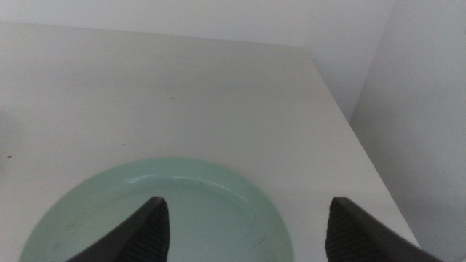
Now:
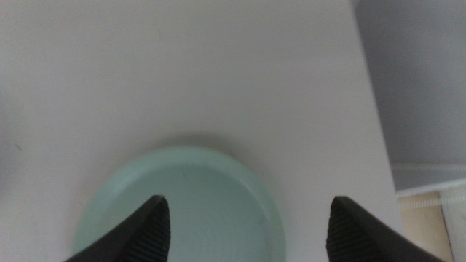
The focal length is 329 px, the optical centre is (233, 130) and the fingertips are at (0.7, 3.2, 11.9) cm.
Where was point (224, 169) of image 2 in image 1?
[221, 184]
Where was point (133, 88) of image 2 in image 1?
[139, 125]
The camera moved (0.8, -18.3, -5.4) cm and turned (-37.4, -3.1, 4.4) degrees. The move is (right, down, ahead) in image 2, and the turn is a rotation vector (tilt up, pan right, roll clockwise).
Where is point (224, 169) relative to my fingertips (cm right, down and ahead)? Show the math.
Match in image 1: (221, 184)
Lens distortion: small
With the camera's turn undone = (221, 184) rotated by (37.4, 3.1, -4.4) degrees = (235, -45)
Shift in y = -45 − 169 = -214 px
Pixels from centre = -45 − 130 = -175 px
Depth = (focal length × move down − pixels from centre × move ahead) ÷ shift = (329 × (-18.3) − (-175) × (-5.4)) ÷ (-214) = (-6020.7 − 945) ÷ (-214) = -6965.7 ÷ (-214) = 32.5 cm
Right of the camera = (x − centre x) × depth ÷ focal length = (224 − 233) × 32.5 ÷ 329 = -0.9 cm
Down from the camera = (y − centre y) × depth ÷ focal length = (169 − 130) × 32.5 ÷ 329 = 3.9 cm
From the fingertips = (right, down, depth) − fingertips = (-0.9, 3.9, 32.5) − (0.7, 3.2, 11.9) = (-1.6, 0.7, 20.6) cm
Would the fingertips close on that exact spot? no
